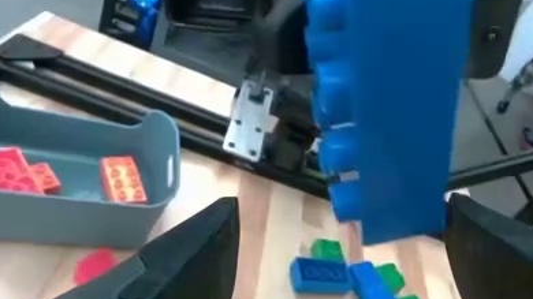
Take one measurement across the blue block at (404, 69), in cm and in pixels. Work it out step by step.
Actual size ≈ 2.8 cm
Opposite edges: (314, 81), (464, 62)
Apparent size = √((464 − 314)² + (81 − 62)²) = 151 px
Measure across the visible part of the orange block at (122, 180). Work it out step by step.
Actual size ≈ 3.6 cm
Opposite edges: (103, 187), (138, 175)
Apparent size = √((138 − 103)² + (187 − 175)²) = 37 px
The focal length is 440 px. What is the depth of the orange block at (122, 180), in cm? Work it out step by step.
Depth = focal length × actual size ÷ apparent size = 440 × 3.6 ÷ 37 = 42.8 cm
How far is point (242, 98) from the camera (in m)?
0.67
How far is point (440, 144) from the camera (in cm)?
9.3
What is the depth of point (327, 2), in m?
0.07
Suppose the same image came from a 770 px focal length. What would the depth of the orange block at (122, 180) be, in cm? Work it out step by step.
Depth = focal length × actual size ÷ apparent size = 770 × 3.6 ÷ 37 = 74.9 cm
